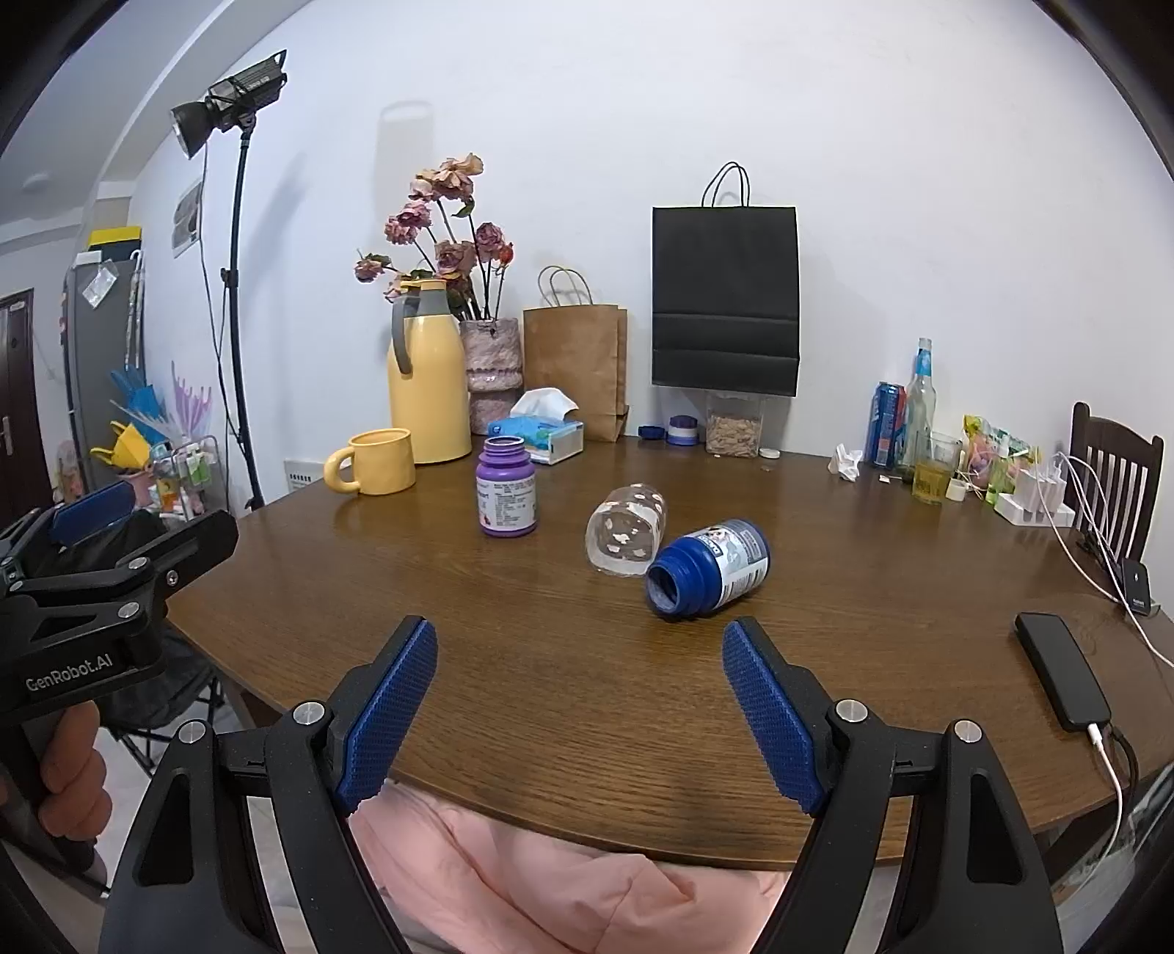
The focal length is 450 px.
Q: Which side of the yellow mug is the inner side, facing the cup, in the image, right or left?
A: Right
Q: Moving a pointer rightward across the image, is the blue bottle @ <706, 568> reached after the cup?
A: No
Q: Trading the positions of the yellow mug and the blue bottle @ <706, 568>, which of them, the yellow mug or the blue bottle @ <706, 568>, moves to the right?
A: The yellow mug
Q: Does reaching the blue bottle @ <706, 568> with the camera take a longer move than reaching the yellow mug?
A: No
